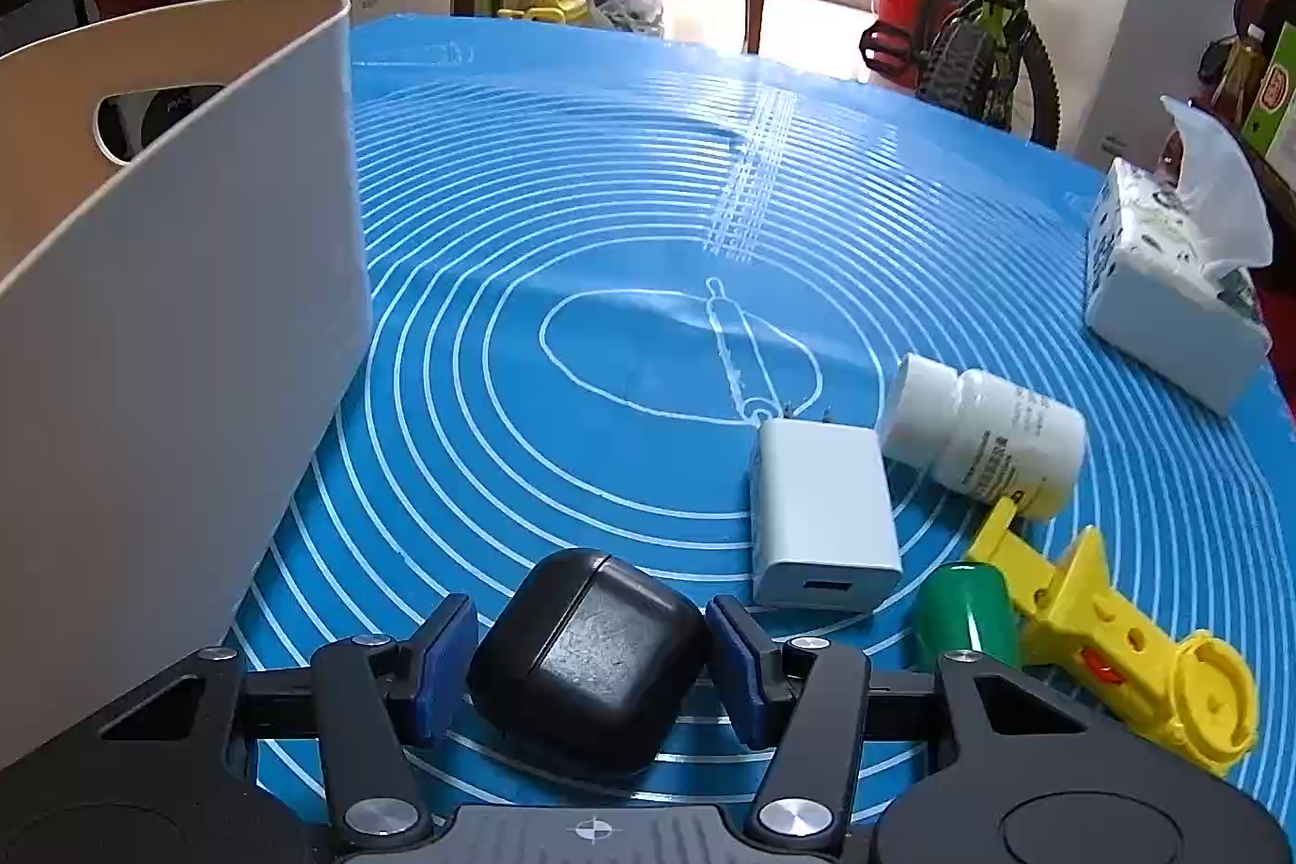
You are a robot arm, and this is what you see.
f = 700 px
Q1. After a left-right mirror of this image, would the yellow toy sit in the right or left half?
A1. Left

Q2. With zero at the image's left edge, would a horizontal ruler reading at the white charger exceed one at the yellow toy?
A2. No

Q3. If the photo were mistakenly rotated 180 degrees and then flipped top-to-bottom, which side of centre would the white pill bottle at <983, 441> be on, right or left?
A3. Left

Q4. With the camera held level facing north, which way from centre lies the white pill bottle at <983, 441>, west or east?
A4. East

